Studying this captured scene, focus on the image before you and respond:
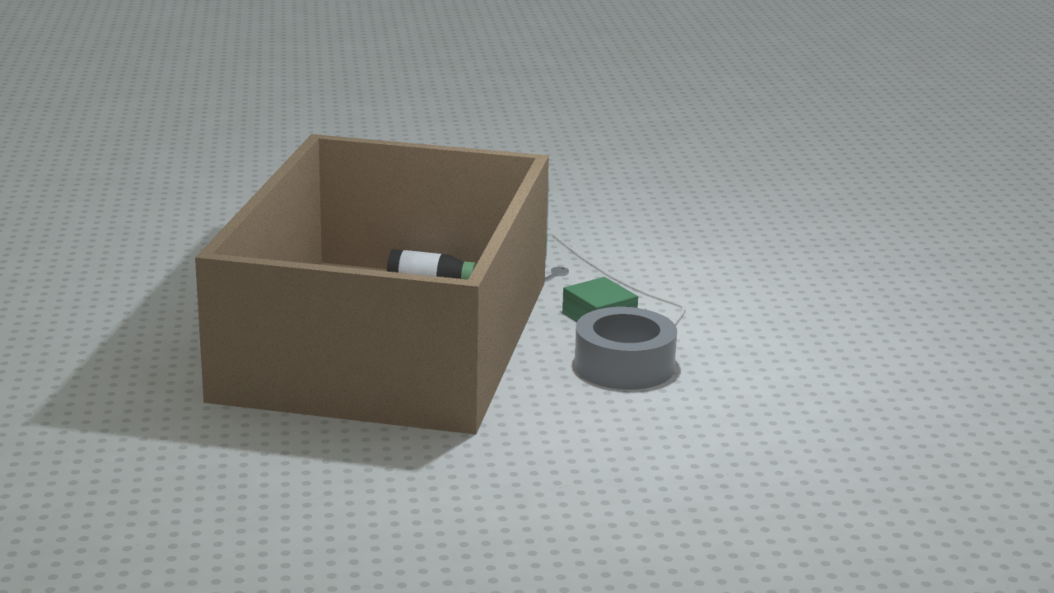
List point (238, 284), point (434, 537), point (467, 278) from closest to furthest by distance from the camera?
point (434, 537)
point (238, 284)
point (467, 278)

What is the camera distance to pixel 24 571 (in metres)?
1.555

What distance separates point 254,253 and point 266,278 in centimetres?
15.9

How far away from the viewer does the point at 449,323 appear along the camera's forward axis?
5.772 ft

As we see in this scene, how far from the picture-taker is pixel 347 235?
7.133 ft

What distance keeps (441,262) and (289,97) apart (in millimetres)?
808

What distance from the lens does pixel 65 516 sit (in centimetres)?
164.1

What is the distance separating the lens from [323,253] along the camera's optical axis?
2.191m

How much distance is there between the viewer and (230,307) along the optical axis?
180.1 centimetres

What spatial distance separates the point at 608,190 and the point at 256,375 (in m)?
0.789

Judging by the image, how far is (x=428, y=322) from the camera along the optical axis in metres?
1.763

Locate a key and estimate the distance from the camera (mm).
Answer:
(557, 273), 2186 mm

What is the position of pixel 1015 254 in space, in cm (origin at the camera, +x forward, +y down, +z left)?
(229.0, -5.6, -64.8)

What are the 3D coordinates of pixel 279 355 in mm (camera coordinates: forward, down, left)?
(1813, 62, 260)

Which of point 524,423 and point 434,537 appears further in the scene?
point 524,423

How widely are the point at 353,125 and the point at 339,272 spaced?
969 mm

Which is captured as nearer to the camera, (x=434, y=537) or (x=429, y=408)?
(x=434, y=537)

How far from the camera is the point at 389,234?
2.163 meters
